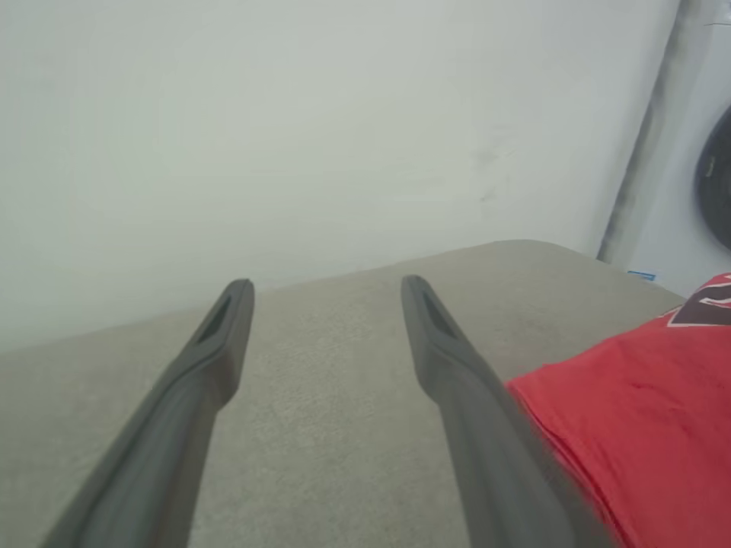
Farther one, the surface at (159, 416) or the surface at (375, 277)? Use a full sentence.
Out of the surface at (159, 416) and the surface at (375, 277), the one further from the camera is the surface at (375, 277).
Farther one, the surface at (326, 179) or the surface at (655, 147)? Use a full sentence.
Out of the surface at (326, 179) and the surface at (655, 147), the one further from the camera is the surface at (655, 147).
Farther one, the surface at (8, 291) or the surface at (618, 460)? Use a full sentence.
Out of the surface at (8, 291) and the surface at (618, 460), the one further from the camera is the surface at (8, 291).
how far away is the surface at (313, 144) from the camera in this shot
Round it. Use a full sentence.
Measured from the camera, the surface at (313, 144) is 60 cm away.
